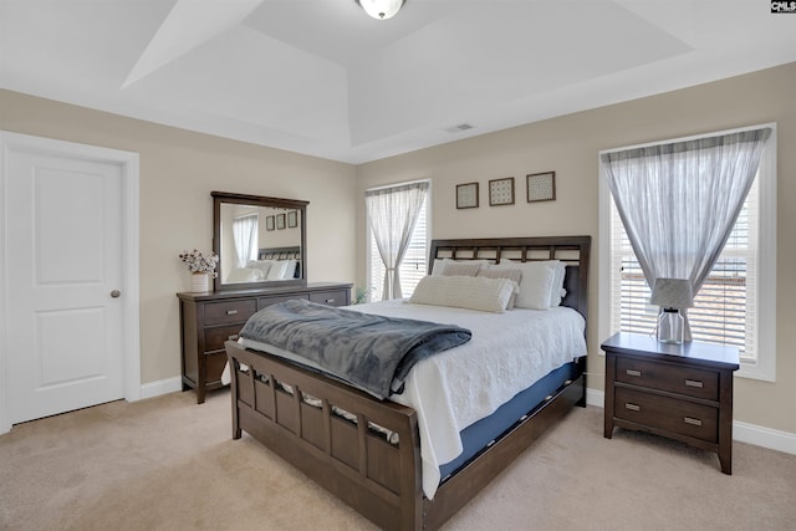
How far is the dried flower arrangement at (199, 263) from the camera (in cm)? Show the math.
Opposite edges: (178, 257), (218, 264)
Physical span ~ 39.7 cm
Apparent span = sqrt((218 - 178)**2 + (264 - 257)**2) = 41 px
Focal length ~ 390 px
Depth = focal length * physical span / apparent span = 390 * 39.7 / 41 = 377.6 cm
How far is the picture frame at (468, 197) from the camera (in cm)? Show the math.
Opposite edges: (467, 182), (467, 209)
Physical span ~ 28.5 cm
Apparent span = 209 - 182 = 27 px
Depth = focal length * physical span / apparent span = 390 * 28.5 / 27 = 411.7 cm
